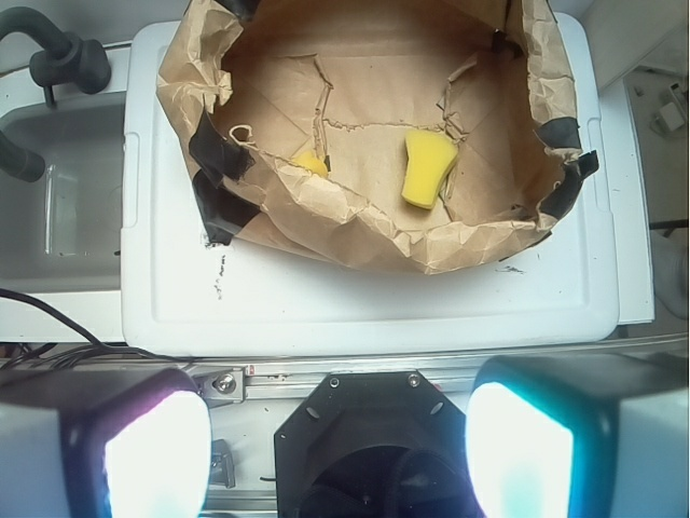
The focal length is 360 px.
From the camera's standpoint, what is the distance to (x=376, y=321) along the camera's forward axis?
0.948 ft

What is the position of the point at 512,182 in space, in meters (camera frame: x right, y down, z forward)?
(0.153, -0.067, 0.288)

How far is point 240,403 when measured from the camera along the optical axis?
0.29 metres

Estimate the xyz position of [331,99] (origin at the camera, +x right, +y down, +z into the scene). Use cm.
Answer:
(0.3, -14.1, 30.2)

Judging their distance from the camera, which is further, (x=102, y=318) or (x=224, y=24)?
(x=102, y=318)

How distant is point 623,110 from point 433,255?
0.897 ft

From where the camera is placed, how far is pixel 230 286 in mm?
295

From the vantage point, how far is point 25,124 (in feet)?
1.05

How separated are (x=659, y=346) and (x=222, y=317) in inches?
15.00

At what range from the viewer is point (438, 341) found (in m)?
0.29

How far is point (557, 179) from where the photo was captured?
18.9cm

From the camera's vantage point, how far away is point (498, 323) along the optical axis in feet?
0.94

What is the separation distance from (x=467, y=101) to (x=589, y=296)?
0.633ft

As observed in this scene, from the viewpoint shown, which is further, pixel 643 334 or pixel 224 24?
pixel 643 334

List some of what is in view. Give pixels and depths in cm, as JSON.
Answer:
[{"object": "sponge", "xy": [428, 168], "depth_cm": 26.9}]

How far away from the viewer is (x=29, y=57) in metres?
0.32

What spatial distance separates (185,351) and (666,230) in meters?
0.44
